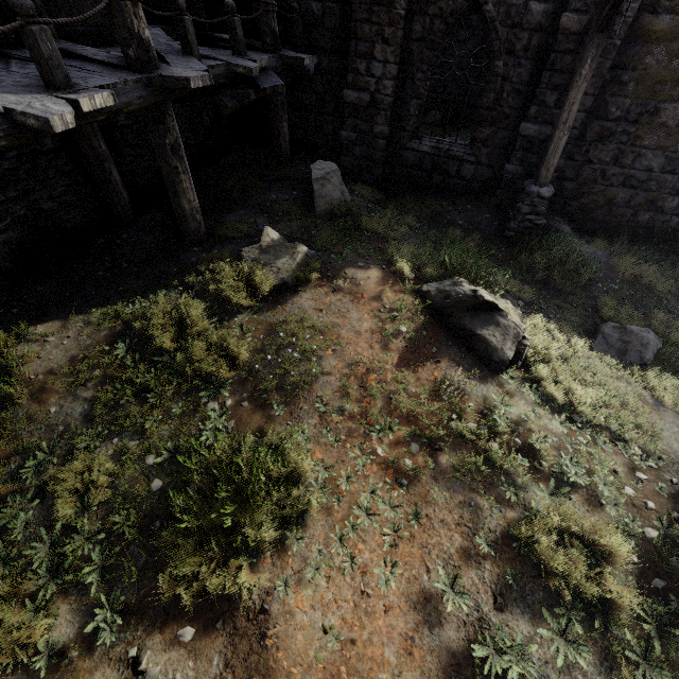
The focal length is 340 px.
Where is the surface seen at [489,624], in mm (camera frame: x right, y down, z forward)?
(1252, 2376, 2832)

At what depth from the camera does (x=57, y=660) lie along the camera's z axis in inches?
107

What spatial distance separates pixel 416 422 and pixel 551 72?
8982 mm

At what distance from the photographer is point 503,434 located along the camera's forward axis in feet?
13.0

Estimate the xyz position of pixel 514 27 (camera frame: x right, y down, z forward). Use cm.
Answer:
(397, -711, 773)

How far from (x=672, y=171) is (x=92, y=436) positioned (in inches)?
522

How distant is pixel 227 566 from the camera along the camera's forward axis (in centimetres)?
315

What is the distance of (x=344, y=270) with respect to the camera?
19.6 feet

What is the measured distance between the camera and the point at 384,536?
3273 millimetres

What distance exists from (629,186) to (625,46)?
3.18m

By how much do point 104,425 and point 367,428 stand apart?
313cm

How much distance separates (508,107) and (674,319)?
6309 mm

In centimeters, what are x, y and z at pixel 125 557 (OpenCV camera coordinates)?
(-201, 205, 319)

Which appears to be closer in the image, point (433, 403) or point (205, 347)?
point (433, 403)

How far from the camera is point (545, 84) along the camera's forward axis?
26.1 feet

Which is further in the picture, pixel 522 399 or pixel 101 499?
pixel 522 399

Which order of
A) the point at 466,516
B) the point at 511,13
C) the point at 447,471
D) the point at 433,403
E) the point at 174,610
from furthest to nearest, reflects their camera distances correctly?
the point at 511,13 → the point at 433,403 → the point at 447,471 → the point at 466,516 → the point at 174,610

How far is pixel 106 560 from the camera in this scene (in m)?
3.16

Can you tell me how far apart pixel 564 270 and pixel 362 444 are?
6665mm

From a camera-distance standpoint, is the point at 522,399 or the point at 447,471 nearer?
the point at 447,471

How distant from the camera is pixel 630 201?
922 centimetres

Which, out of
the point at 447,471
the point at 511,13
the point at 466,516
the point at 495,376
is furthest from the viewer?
the point at 511,13

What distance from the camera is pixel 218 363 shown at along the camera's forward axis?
452 centimetres
